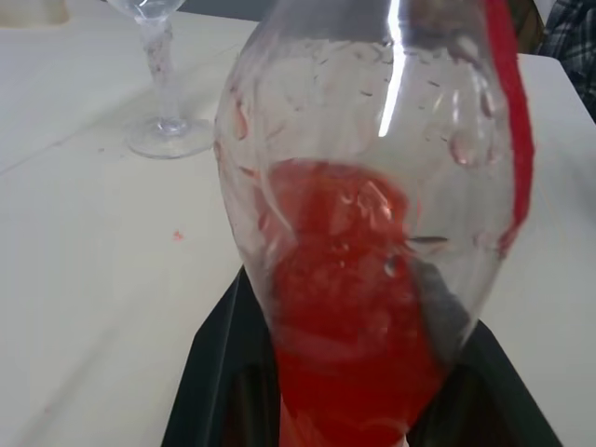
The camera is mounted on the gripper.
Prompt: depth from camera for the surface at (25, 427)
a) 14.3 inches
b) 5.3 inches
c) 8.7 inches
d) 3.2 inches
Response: b

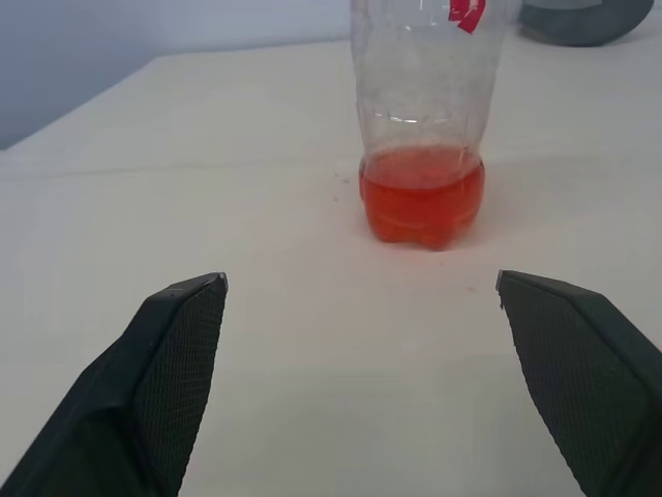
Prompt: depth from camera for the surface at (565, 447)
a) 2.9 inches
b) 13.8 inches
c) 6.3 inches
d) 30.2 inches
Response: a

